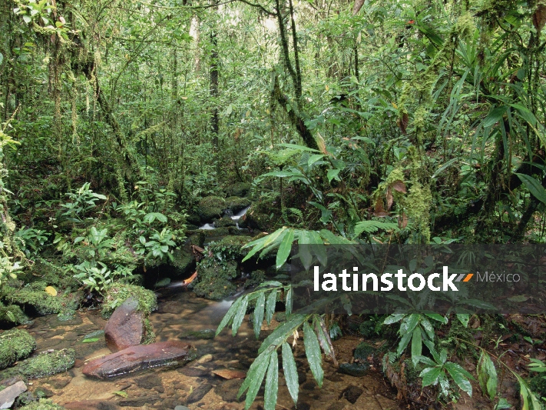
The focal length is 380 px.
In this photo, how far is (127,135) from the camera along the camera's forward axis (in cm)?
665

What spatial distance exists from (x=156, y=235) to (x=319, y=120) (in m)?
3.08

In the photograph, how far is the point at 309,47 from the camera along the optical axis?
723cm

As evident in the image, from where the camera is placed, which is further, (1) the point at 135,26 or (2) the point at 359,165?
(1) the point at 135,26

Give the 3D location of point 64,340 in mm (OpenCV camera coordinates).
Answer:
(-2073, 1338, 3709)

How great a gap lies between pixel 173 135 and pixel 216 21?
106 inches

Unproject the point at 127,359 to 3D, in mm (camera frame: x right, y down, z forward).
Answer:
(-1285, 1356, 3317)

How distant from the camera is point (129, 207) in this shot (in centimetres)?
530

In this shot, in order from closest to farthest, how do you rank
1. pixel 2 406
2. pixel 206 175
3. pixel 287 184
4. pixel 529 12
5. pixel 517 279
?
pixel 529 12
pixel 2 406
pixel 517 279
pixel 287 184
pixel 206 175

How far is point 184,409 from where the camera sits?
2.79 m

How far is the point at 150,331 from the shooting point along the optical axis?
388 cm

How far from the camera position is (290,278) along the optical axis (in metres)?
4.71

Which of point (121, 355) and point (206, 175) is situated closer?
point (121, 355)

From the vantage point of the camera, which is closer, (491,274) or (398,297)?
(398,297)

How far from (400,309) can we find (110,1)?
5.27 metres

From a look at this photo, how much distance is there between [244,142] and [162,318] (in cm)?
590

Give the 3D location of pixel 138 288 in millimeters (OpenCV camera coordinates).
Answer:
(-1668, 1025, 4663)

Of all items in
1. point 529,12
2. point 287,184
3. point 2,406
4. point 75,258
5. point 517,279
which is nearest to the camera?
point 529,12

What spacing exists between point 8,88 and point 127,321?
10.5 ft

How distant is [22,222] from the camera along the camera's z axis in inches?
202

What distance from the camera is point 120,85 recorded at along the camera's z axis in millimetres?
6884

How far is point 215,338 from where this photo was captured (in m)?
3.85

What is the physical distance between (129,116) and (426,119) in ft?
18.3
